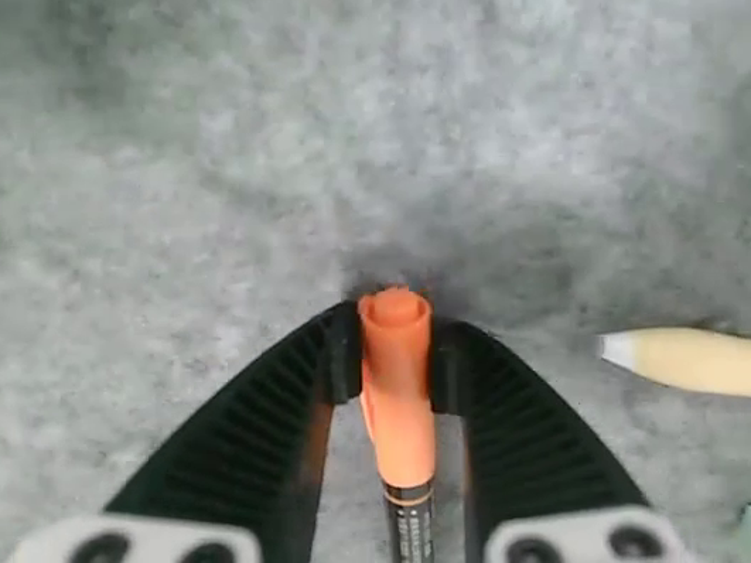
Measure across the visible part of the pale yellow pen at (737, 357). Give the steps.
Real size ≈ 1.1 cm
Opposite edges: (732, 395), (741, 336)
Size in pixels = sqrt((741 - 732)^2 + (395 - 336)^2) = 60 px
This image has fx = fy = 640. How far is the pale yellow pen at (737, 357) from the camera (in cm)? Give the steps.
Depth = focal length * real size / size in pixels = 640 * 1.1 / 60 = 11.7 cm
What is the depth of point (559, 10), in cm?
9.5
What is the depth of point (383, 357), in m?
0.110
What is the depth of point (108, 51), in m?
0.100
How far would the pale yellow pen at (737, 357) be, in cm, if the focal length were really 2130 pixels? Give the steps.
Depth = focal length * real size / size in pixels = 2130 * 1.1 / 60 = 39.0 cm
